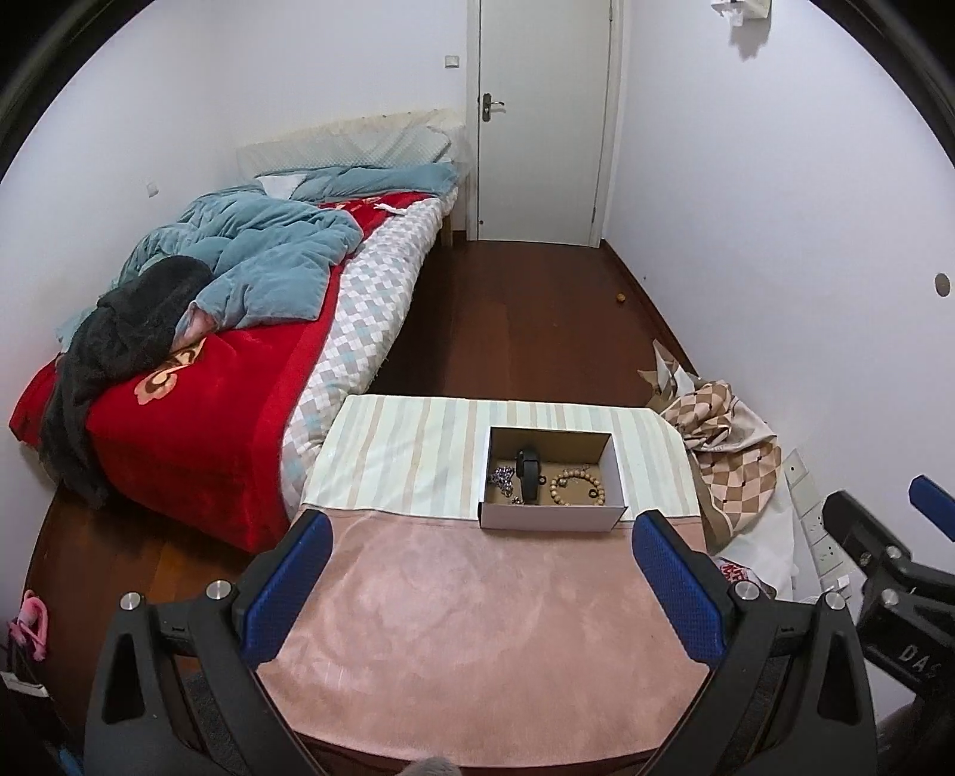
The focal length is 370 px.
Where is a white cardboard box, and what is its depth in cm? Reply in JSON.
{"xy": [551, 516], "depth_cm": 41.8}
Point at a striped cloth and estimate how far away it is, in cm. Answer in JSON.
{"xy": [406, 452], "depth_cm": 53.7}
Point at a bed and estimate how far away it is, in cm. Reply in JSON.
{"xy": [227, 358], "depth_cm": 60.8}
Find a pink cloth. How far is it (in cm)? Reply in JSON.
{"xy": [478, 627], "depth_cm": 36.3}
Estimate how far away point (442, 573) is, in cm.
40.9
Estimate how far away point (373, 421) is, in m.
0.578
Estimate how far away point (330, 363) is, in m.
0.647
